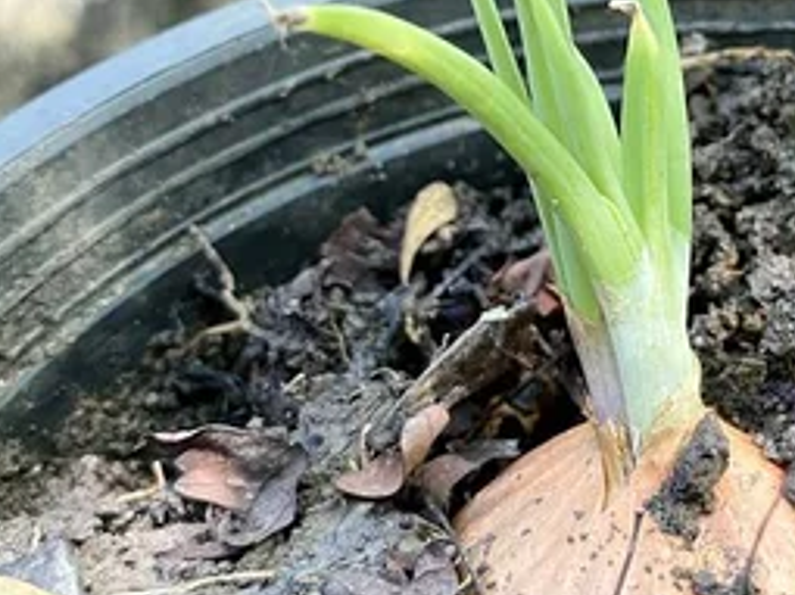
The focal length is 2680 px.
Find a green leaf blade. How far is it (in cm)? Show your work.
Position in the image: (494, 119)
Edges: (319, 4), (640, 253)
Span in the image = √((640 − 319)² + (253 − 4)²) = 406 px
Actual span ≈ 5.9 cm
Distance from the camera = focal length × actual span / span in the image = 2680 × 5.9 / 406 = 38.9 cm
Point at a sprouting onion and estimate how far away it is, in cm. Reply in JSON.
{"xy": [618, 250], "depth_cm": 41.6}
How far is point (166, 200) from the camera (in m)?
0.502
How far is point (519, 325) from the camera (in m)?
0.476
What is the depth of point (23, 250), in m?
0.478
